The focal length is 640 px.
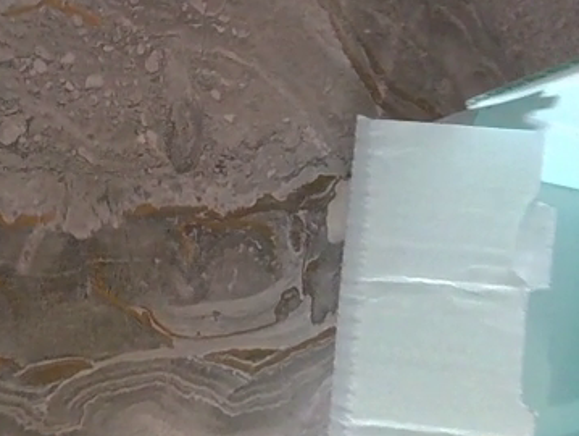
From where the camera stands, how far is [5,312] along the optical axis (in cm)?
13.9

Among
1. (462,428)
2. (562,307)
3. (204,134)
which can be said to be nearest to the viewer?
(462,428)

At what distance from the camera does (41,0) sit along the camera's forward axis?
0.466ft

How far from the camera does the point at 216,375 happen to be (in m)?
0.167

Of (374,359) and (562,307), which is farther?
(562,307)

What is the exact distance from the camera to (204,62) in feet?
0.537

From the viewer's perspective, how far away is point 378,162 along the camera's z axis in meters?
0.146

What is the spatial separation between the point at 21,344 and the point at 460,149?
0.358ft

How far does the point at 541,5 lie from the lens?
0.756 feet

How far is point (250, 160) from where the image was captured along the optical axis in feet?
0.561

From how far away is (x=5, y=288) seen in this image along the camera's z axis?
139 millimetres

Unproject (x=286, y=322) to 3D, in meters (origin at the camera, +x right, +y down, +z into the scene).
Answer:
(-0.001, 0.029, 0.178)

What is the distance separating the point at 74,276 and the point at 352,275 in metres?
0.065

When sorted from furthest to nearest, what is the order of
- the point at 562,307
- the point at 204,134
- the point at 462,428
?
the point at 562,307, the point at 204,134, the point at 462,428

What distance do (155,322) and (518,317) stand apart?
8.6 centimetres

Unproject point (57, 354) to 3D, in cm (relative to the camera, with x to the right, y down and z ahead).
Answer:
(-5.5, 3.2, 14.5)

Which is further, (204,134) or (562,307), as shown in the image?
(562,307)

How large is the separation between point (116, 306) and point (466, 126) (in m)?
0.092

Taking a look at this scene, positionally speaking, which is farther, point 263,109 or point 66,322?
point 263,109

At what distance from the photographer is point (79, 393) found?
5.83 inches

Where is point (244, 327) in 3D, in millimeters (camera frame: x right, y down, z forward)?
(-12, 30, 171)

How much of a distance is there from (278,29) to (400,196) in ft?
0.203

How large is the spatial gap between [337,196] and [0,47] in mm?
97
